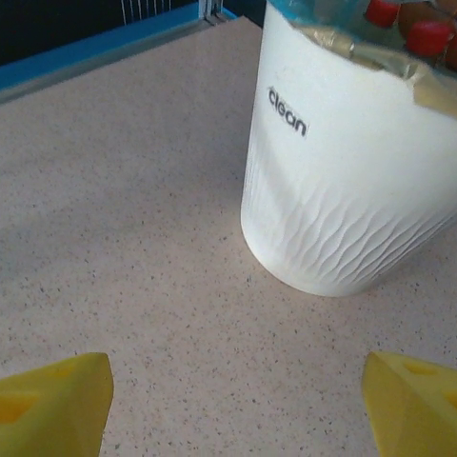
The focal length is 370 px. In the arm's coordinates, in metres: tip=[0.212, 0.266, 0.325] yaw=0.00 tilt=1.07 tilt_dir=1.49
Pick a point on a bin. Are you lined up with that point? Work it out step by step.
Bin: pixel (353, 209)
Where the gripper would land if it went straight down: below the picture
Gap right in the picture ~ 0.111 m
Gap up in the picture ~ 0.156 m
Picture right, in the arm's axes = (cos(yaw), sin(yaw)) = (cos(0.00), sin(0.00)) = (1.000, 0.000)
Picture up, in the arm's axes = (-sin(yaw), cos(yaw)) = (0.000, 1.000)
Move = gap right * picture right + gap up * picture up = 0.111 * (1.000, 0.000) + 0.156 * (0.000, 1.000) = (0.111, 0.156) m
New position = tip + move = (0.212, 0.266) + (0.111, 0.156) = (0.323, 0.422) m
Distance to move = sqrt(0.111**2 + 0.156**2) = 0.191 m
Lined up (within 0.02 m)? 0.191 >= 0.02, so no
